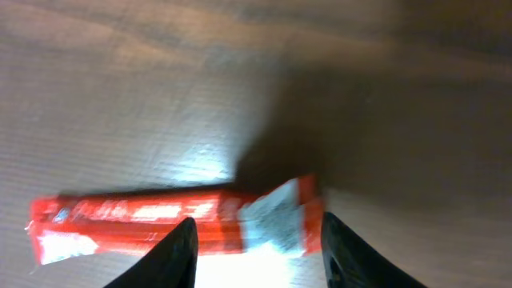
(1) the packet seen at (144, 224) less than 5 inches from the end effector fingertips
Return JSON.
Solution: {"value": true}
